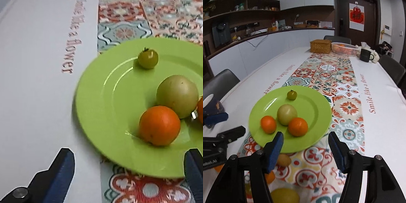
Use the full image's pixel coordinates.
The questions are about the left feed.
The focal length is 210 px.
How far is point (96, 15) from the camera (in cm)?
41.8
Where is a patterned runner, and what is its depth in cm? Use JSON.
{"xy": [158, 10], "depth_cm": 42.7}
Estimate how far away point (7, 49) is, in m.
0.36
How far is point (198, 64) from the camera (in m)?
0.29
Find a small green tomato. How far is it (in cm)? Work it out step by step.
Pixel: (147, 59)
Edges: (141, 66), (155, 50)
Size in the image = √((155 - 141)² + (66 - 50)²) = 21 px
Actual size ≈ 3.0 cm
Distance from the camera = focal length · actual size / size in the image = 210 · 3.0 / 21 = 30.0 cm
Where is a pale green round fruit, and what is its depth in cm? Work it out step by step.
Pixel: (177, 96)
Edges: (159, 85), (196, 105)
Size in the image = √((196 - 159)² + (105 - 85)²) = 42 px
Actual size ≈ 4.7 cm
Distance from the camera = focal length · actual size / size in the image = 210 · 4.7 / 42 = 23.5 cm
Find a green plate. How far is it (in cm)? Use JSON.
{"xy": [97, 102], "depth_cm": 24.8}
